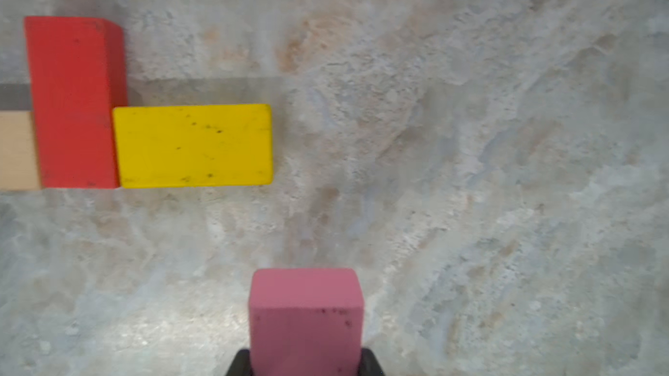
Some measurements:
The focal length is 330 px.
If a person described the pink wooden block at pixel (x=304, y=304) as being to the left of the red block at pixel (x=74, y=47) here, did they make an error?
Yes
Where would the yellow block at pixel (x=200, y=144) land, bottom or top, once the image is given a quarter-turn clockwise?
Top
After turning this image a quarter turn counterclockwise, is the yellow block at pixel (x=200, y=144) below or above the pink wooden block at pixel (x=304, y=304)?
Below
